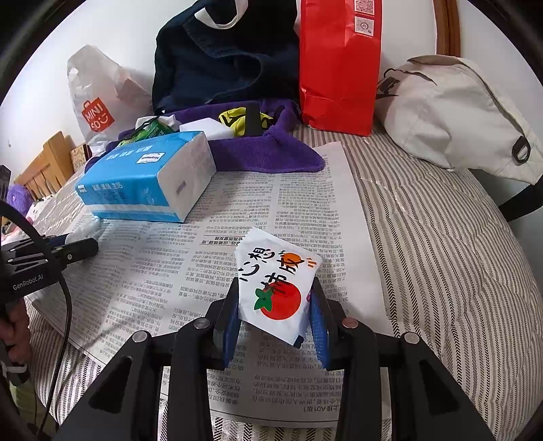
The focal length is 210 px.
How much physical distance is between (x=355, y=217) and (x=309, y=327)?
0.322 feet

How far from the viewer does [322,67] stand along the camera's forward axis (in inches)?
8.74

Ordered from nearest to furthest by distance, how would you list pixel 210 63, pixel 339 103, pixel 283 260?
pixel 283 260
pixel 339 103
pixel 210 63

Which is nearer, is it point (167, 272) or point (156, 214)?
point (167, 272)

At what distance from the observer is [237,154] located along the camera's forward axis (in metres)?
0.210

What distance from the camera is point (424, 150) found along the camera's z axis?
8.86 inches

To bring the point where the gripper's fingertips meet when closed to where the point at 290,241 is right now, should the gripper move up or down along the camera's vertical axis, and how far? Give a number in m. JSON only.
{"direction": "up", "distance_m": 0.029}

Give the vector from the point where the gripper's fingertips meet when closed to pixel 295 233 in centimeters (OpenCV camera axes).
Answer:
(1.3, -3.4, 2.6)

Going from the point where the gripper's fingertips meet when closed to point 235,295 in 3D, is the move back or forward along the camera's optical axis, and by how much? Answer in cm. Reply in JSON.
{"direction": "back", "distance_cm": 3.3}

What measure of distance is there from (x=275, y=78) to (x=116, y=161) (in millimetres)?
298

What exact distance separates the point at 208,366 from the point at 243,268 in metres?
0.060

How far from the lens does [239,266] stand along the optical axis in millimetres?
116

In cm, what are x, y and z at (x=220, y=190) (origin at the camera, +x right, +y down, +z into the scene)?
(-5.7, -4.1, 20.4)

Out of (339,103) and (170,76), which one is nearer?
(339,103)

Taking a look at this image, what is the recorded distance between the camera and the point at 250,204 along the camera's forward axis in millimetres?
183

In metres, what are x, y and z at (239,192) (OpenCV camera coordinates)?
(-0.035, -0.037, 0.197)

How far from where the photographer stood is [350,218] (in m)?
0.162

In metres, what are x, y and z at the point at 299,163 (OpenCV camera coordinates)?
(0.025, -0.071, 0.212)

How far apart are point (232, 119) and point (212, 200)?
6.27 inches

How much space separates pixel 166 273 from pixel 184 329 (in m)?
0.080

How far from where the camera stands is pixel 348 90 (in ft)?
0.779

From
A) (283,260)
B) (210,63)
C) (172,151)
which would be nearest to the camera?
(283,260)

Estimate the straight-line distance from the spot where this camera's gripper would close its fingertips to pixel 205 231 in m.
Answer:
0.078

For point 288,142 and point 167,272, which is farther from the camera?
point 288,142

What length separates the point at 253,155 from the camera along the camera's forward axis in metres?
0.209

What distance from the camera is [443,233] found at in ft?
0.485

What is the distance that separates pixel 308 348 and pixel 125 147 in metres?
0.268
